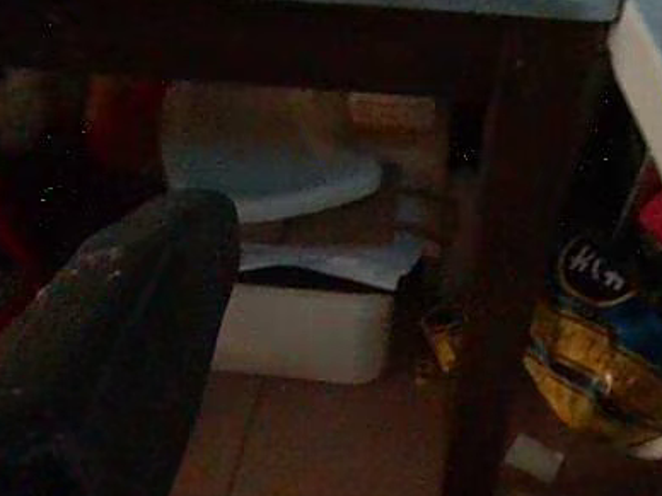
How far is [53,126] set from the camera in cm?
116.5

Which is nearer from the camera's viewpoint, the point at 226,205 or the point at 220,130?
the point at 226,205

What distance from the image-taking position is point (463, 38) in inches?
16.93

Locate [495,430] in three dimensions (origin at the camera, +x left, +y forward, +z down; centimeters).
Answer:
(-17.2, 72.5, 18.9)

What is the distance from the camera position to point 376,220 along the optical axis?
92.5cm

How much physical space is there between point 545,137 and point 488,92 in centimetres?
5.1

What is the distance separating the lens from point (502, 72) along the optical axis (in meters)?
0.44

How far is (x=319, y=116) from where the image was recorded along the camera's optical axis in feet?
3.35

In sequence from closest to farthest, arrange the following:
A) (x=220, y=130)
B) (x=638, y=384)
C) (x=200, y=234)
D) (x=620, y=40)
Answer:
(x=200, y=234) < (x=620, y=40) < (x=638, y=384) < (x=220, y=130)

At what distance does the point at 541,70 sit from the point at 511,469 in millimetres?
629

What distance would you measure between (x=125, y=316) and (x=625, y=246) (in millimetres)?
965

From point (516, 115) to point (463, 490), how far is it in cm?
50.6

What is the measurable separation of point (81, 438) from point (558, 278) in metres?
0.90

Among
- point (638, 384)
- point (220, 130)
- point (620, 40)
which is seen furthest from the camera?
point (220, 130)

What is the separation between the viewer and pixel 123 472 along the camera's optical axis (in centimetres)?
7.0

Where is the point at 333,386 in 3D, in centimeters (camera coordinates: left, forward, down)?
(-0.6, 98.9, 19.0)

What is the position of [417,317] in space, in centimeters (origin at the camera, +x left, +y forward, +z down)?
(-13.2, 106.0, 10.5)

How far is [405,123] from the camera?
1.01m

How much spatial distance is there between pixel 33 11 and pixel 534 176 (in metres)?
0.35

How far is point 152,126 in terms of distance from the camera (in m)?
1.09

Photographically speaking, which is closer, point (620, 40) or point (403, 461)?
point (620, 40)

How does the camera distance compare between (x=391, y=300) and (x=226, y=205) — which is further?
(x=391, y=300)

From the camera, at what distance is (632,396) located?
80.6 centimetres
